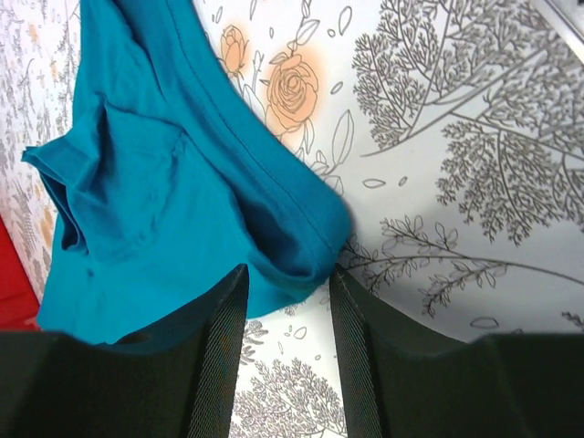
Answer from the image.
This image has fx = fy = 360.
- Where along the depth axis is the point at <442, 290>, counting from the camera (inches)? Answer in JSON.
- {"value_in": 4.8}
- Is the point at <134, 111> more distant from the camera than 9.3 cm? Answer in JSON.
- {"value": true}
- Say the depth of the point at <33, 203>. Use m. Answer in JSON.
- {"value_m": 0.470}
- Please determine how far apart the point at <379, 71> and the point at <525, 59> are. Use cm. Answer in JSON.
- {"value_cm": 4.2}
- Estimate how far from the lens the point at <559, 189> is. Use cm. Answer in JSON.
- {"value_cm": 9.4}
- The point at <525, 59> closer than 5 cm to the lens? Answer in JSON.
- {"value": false}
